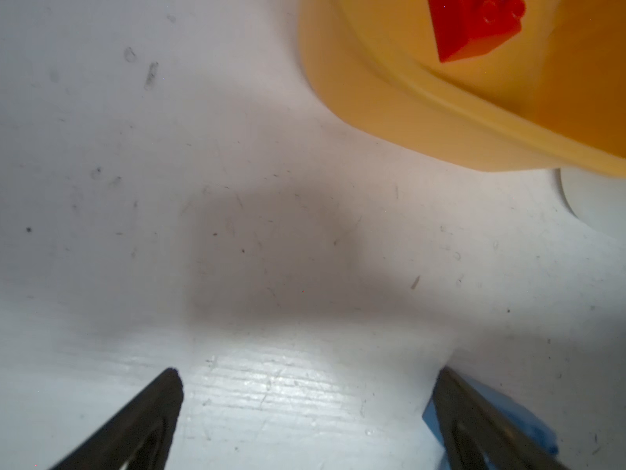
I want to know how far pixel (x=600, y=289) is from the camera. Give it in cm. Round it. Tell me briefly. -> In camera coordinates, pixel (x=600, y=289) has a depth of 18 cm.
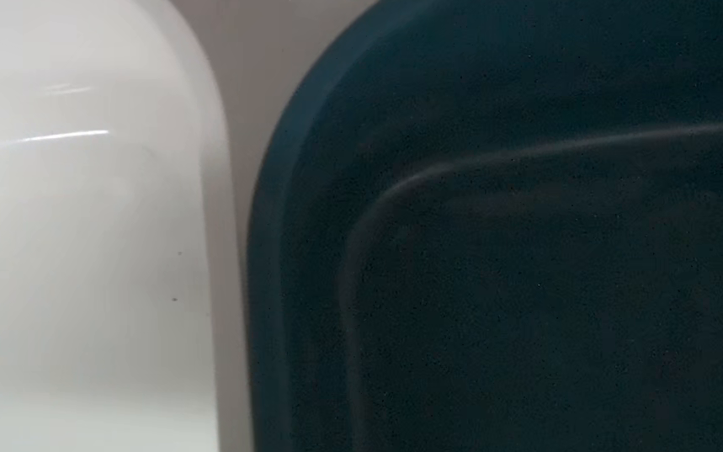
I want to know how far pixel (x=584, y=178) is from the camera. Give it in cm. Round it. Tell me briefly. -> In camera coordinates, pixel (x=584, y=178) has a depth of 16 cm.
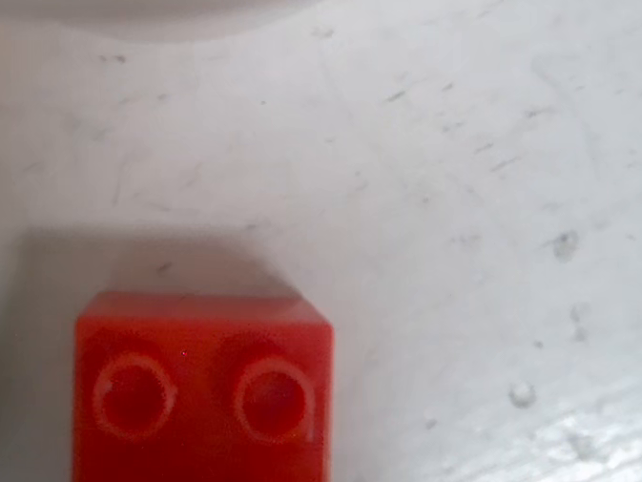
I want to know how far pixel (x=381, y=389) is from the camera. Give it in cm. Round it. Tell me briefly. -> In camera coordinates, pixel (x=381, y=389) has a depth of 10 cm.
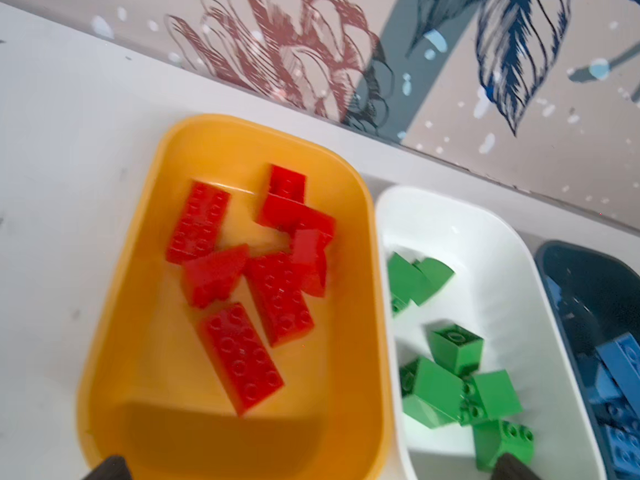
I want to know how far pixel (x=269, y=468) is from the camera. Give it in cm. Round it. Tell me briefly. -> In camera coordinates, pixel (x=269, y=468) has a depth of 23 cm.
